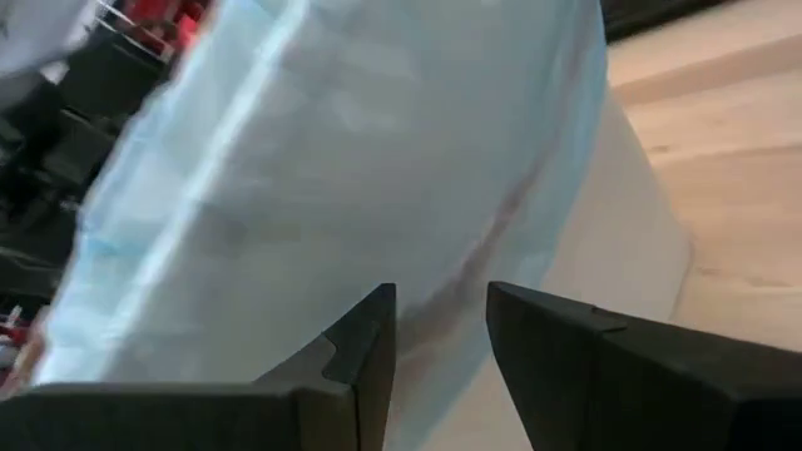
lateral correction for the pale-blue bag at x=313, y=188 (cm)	3.1 left
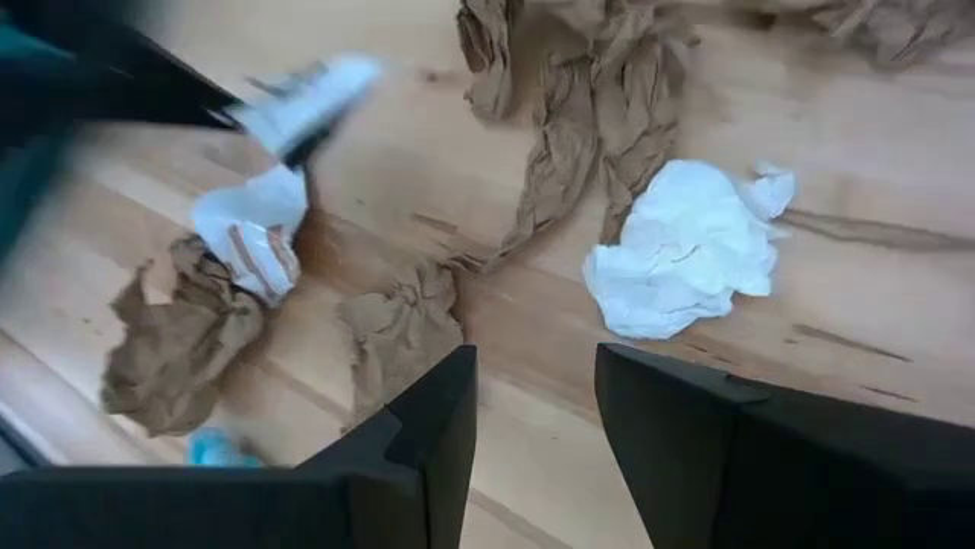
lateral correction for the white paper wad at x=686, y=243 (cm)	6.0 right
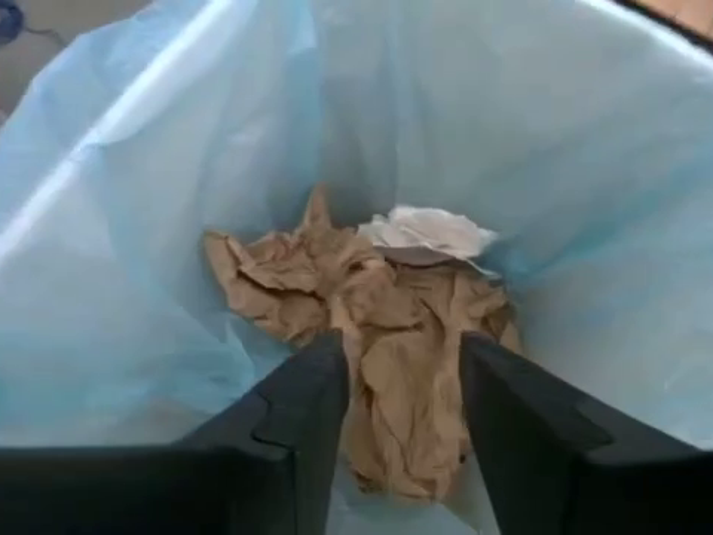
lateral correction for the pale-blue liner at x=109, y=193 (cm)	8.0 left
